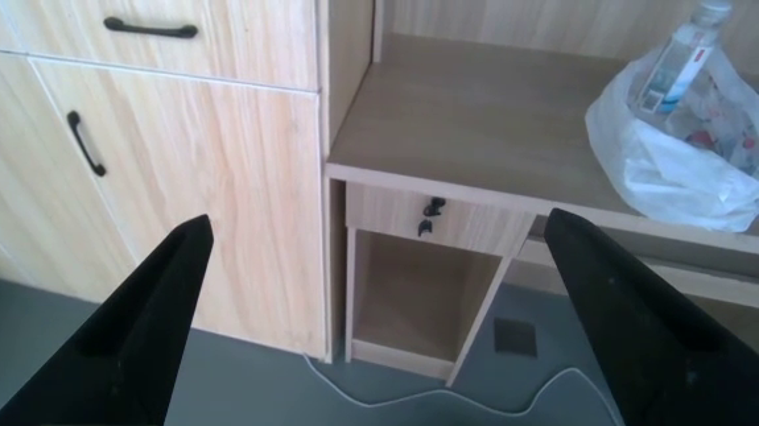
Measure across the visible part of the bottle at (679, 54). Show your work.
Actual span ≈ 5.1 cm
Opposite edges: (666, 46), (700, 69)
Span in the image = √((700 − 666)² + (69 − 46)²) = 41 px
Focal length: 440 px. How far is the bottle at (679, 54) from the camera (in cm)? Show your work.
Depth = focal length × actual span ÷ span in the image = 440 × 5.1 ÷ 41 = 54.7 cm
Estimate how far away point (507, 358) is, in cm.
103.8
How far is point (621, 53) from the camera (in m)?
0.76
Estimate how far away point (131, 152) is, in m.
0.65
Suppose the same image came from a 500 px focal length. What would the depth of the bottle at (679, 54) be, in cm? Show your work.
Depth = focal length × actual span ÷ span in the image = 500 × 5.1 ÷ 41 = 62.2 cm
